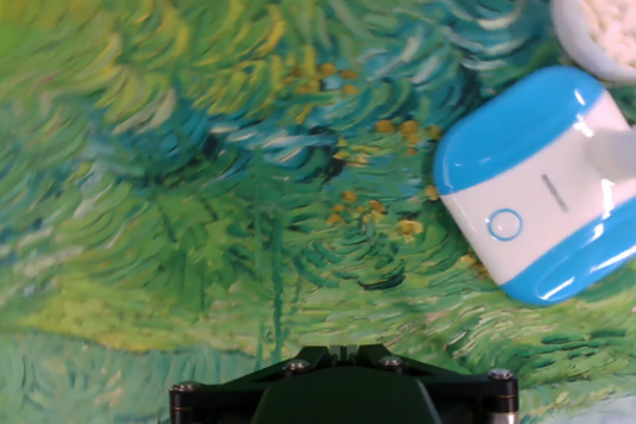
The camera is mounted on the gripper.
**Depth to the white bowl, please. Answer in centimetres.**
42.0

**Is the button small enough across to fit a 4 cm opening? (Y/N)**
Y

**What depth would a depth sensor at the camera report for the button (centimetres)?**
43.8

